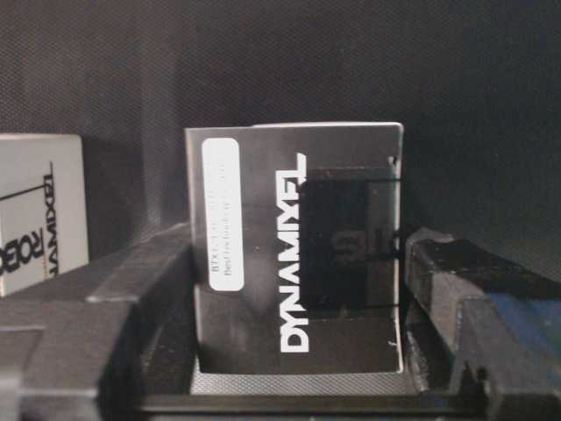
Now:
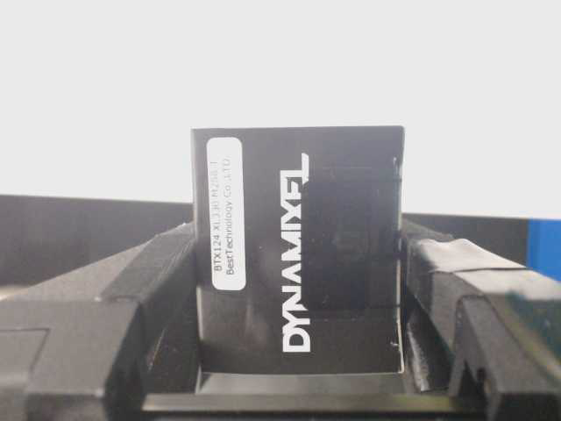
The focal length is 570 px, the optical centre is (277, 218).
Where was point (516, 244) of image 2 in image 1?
out of view
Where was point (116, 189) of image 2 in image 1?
out of view
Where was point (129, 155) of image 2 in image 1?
out of view
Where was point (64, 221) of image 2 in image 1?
out of view
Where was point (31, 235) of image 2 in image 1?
out of view
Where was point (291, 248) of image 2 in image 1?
moved
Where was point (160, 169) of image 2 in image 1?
out of view
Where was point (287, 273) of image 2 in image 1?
moved
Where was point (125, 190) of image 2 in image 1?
out of view
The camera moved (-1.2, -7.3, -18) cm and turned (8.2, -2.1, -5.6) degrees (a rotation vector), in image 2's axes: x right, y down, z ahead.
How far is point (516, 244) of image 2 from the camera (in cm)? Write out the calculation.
In image 1: out of view, so can't triangulate
Depth ≈ 34.2 cm
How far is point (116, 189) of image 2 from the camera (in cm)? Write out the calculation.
In image 1: out of view, so can't triangulate
Depth ≈ 27.7 cm
